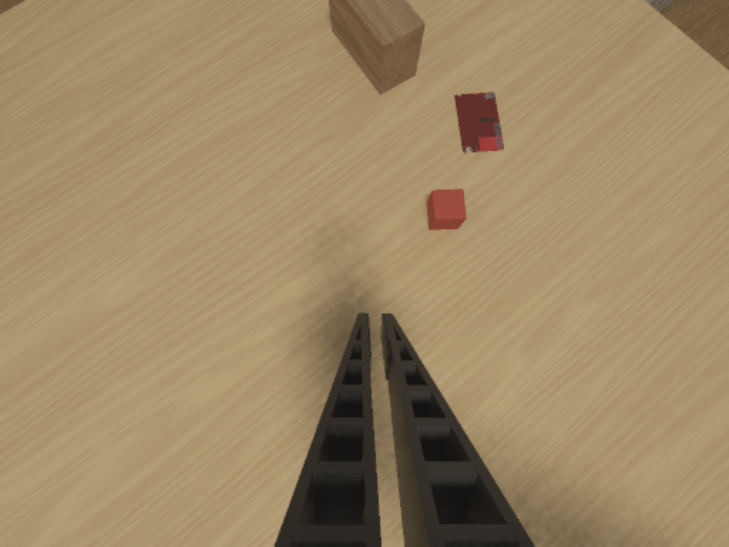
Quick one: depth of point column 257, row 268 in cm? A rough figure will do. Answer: 39
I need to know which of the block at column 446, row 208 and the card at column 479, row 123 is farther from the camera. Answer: card
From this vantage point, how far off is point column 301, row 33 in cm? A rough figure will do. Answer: 46
